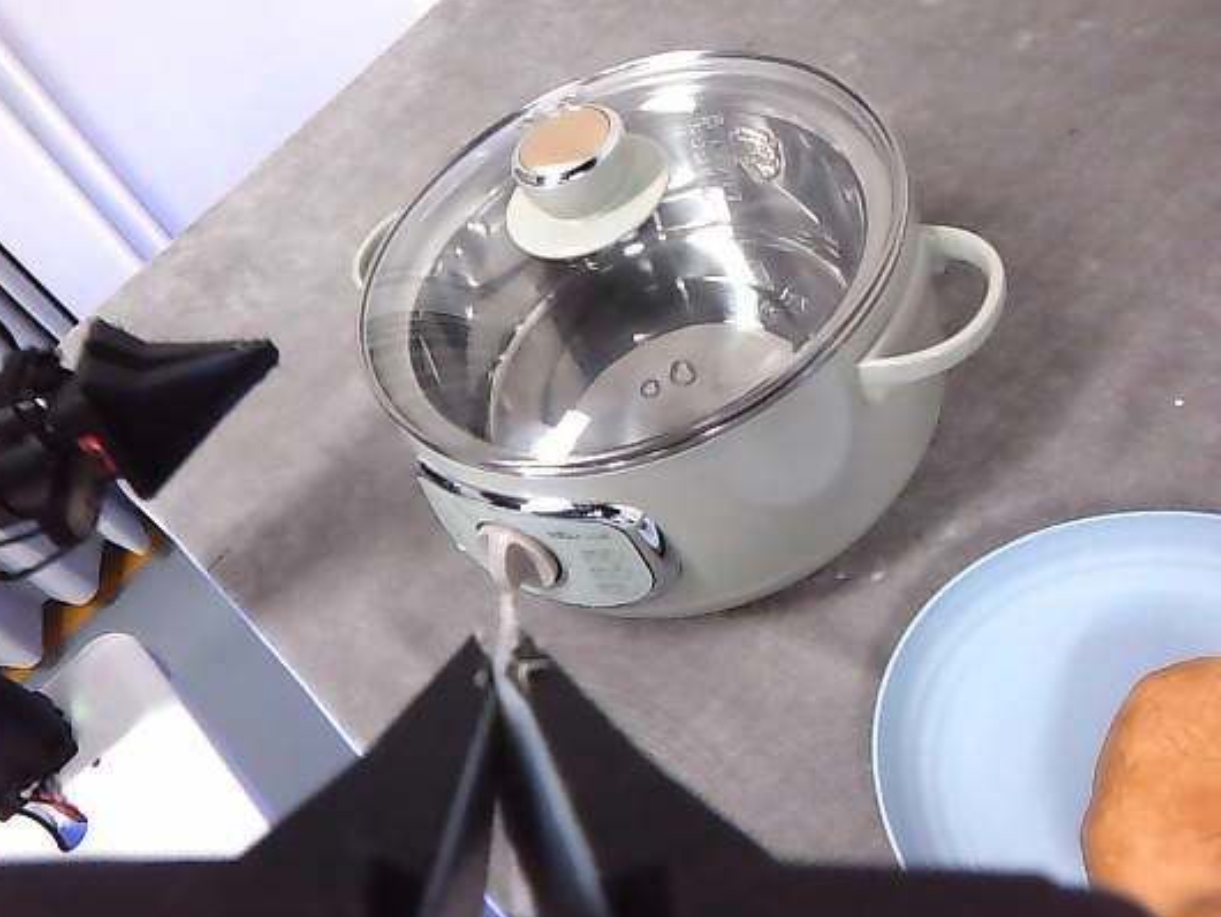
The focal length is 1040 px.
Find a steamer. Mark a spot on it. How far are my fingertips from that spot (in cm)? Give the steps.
Where the fingertips would meet: at (501, 658), depth: about 13.4 cm
Steamer: at (761, 450), depth: about 37.9 cm
Forward = object depth - fingertip depth = 37.9 - 13.4 = 24.5 cm
Right of the fingertips: about 9.5 cm
Down from the fingertips: about -2.9 cm
Distance = sqrt(forward^2 + right^2 + down^2) = sqrt(24.5^2 + 9.5^2 + (-2.9)^2) = 26.4 cm
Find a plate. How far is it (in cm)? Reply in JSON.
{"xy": [991, 692], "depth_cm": 40.5}
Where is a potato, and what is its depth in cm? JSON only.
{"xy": [1164, 796], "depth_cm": 31.8}
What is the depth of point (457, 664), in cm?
11.7
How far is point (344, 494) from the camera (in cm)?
61.9
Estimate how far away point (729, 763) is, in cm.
43.6
